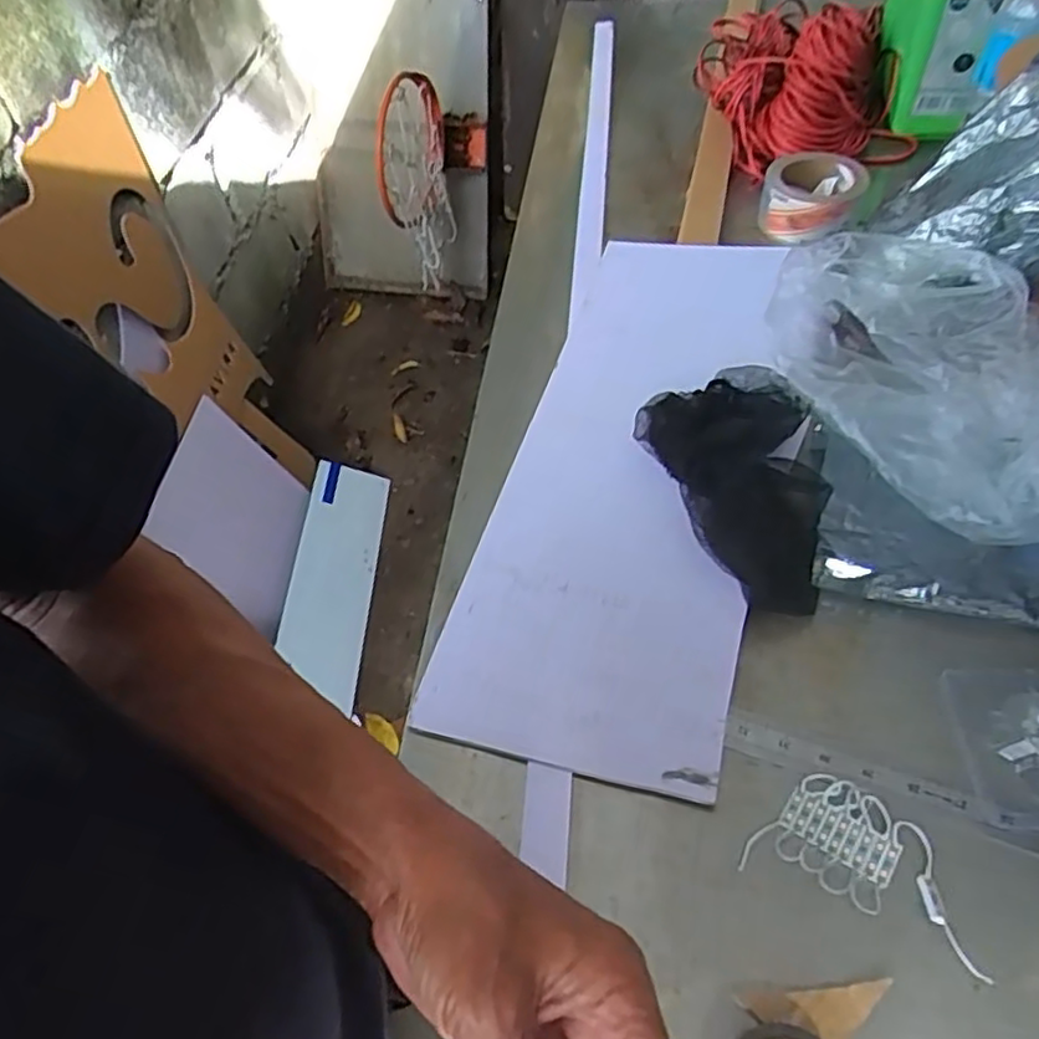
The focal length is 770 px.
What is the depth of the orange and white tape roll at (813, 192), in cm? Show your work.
Edges: (761, 187), (867, 187)
True span ~ 11.2 cm
Span in the image = 867 - 761 = 106 px
Depth = focal length * true span / span in the image = 770 * 11.2 / 106 = 81.4 cm
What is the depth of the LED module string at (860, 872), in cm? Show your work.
Edges: (738, 862), (994, 981)
True span ~ 15.9 cm
Span in the image = sqrt((994 - 738)**2 + (981 - 862)**2) = 282 px
Depth = focal length * true span / span in the image = 770 * 15.9 / 282 = 43.4 cm
